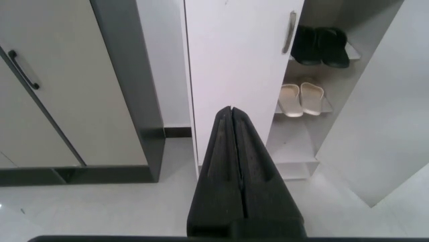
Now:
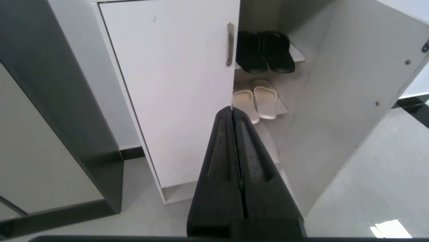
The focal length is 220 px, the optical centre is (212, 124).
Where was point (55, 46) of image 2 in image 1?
[131, 23]
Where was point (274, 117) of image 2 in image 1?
[318, 113]
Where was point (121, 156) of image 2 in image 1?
[164, 134]
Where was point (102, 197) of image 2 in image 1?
[147, 164]
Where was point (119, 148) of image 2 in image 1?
[164, 125]
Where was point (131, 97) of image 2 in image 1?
[191, 72]
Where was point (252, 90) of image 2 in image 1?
[299, 85]
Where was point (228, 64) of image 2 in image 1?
[284, 52]
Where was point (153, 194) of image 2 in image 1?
[189, 171]
